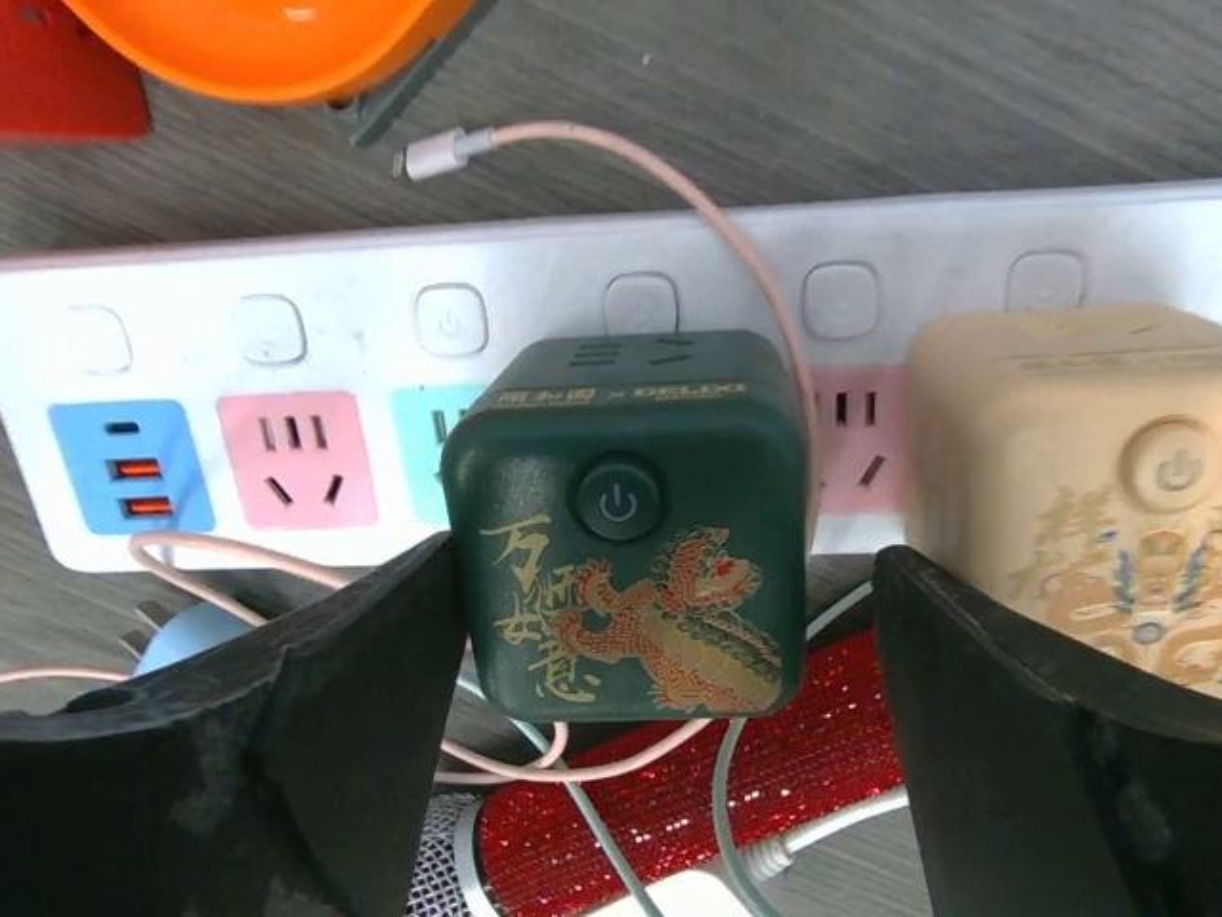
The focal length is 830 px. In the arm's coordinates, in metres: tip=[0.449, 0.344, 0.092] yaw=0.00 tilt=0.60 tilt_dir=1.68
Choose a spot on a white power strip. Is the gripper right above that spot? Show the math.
White power strip: pixel (359, 325)
Where the gripper would land: (671, 554)
Gap right in the picture ≈ -0.072 m
Gap up in the picture ≈ 0.036 m
Picture right, in the arm's axes = (cos(yaw), sin(yaw)) = (cos(0.00), sin(0.00)) = (1.000, 0.000)
Picture up, in the arm's axes = (-sin(yaw), cos(yaw)) = (0.000, 1.000)
Move = gap right × picture right + gap up × picture up = -0.072 × (1.000, 0.000) + 0.036 × (0.000, 1.000) = (-0.072, 0.036) m
Goal = tip + move = (0.449, 0.344) + (-0.072, 0.036) = (0.377, 0.380) m
Length of the move = √((-0.072)² + 0.036²) = 0.080 m
Lined up (within 0.02 m)? 0.080 ≥ 0.02, so no
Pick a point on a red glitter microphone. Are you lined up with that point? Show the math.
Red glitter microphone: pixel (816, 763)
Where the gripper would land: (671, 554)
Gap right in the picture ≈ 0.032 m
Gap up in the picture ≈ -0.073 m
Picture right, in the arm's axes = (cos(yaw), sin(yaw)) = (cos(0.00), sin(0.00)) = (1.000, 0.000)
Picture up, in the arm's axes = (-sin(yaw), cos(yaw)) = (0.000, 1.000)
Move = gap right × picture right + gap up × picture up = 0.032 × (1.000, 0.000) + (-0.073) × (0.000, 1.000) = (0.032, -0.073) m
Goal = tip + move = (0.449, 0.344) + (0.032, -0.073) = (0.481, 0.271) m
Length of the move = √(0.032² + (-0.073)²) = 0.080 m
Lined up (within 0.02 m)? 0.080 ≥ 0.02, so no
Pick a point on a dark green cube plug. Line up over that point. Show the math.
Dark green cube plug: pixel (625, 459)
Where the gripper would land: (671, 554)
Gap right in the picture ≈ -0.005 m
Gap up in the picture ≈ 0.024 m
Picture right, in the arm's axes = (cos(yaw), sin(yaw)) = (cos(0.00), sin(0.00)) = (1.000, 0.000)
Picture up, in the arm's axes = (-sin(yaw), cos(yaw)) = (0.000, 1.000)
Move = gap right × picture right + gap up × picture up = -0.005 × (1.000, 0.000) + 0.024 × (0.000, 1.000) = (-0.005, 0.024) m
Goal = tip + move = (0.449, 0.344) + (-0.005, 0.024) = (0.444, 0.368) m
Length of the move = √((-0.005)² + 0.024²) = 0.025 m
Lined up to begin with (within 0.02 m)? 0.025 ≥ 0.02, so no
